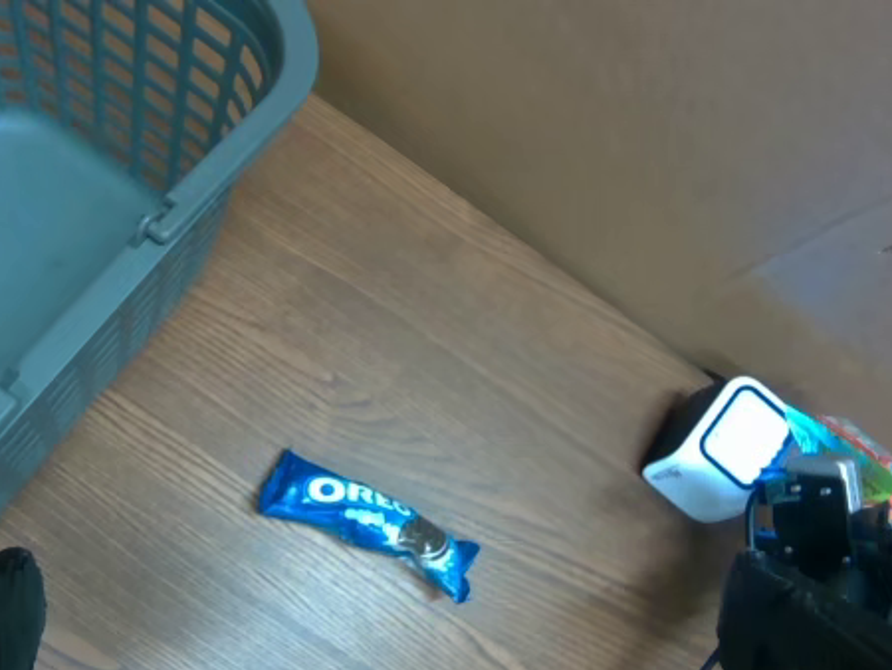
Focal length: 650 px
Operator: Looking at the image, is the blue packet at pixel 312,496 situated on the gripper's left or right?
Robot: I'm going with left.
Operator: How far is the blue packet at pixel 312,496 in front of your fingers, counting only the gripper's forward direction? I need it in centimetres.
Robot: It's 34.4 centimetres.
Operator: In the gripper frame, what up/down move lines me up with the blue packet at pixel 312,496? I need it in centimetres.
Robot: You'd move 25.2 centimetres down.
